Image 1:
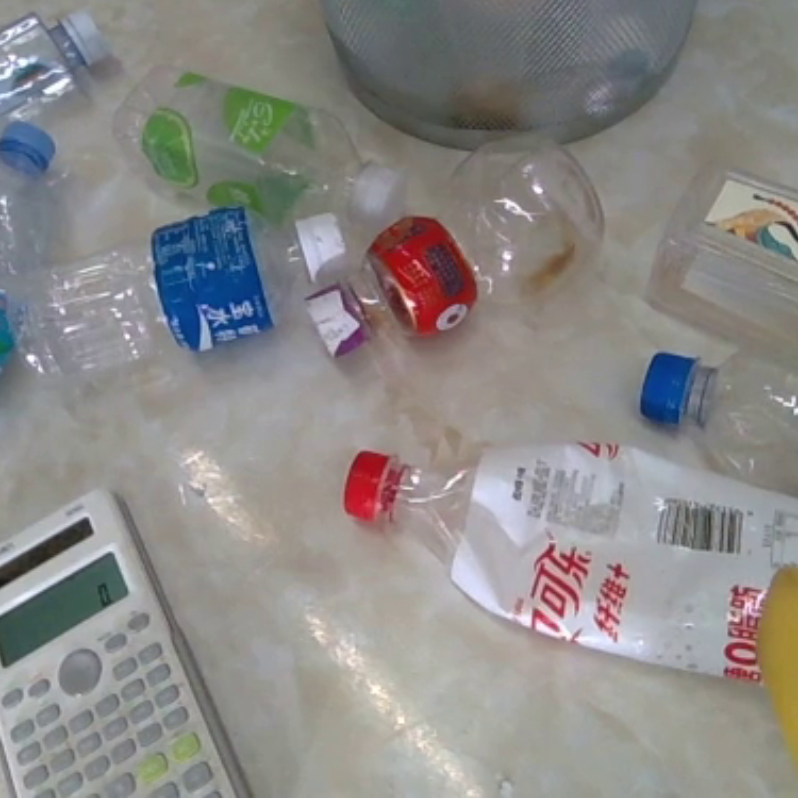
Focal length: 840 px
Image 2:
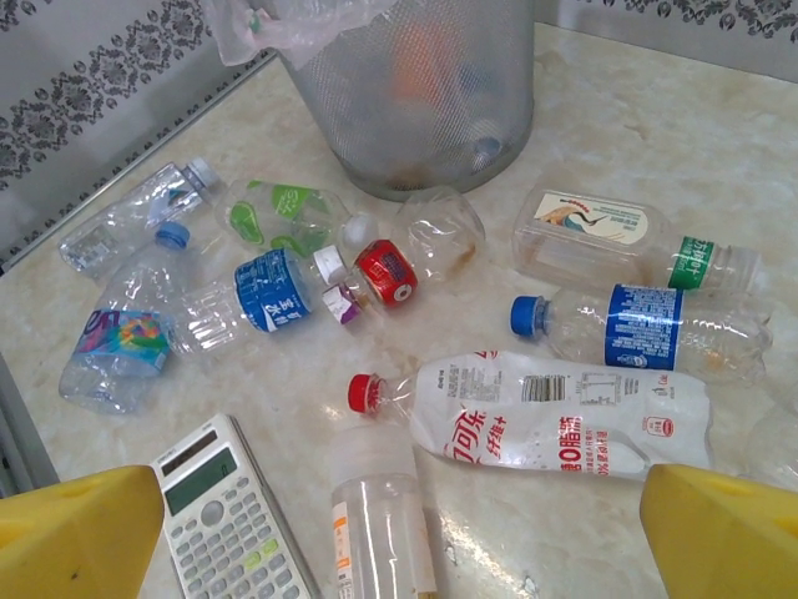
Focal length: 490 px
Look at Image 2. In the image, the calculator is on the left.
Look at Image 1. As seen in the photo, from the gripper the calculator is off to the left.
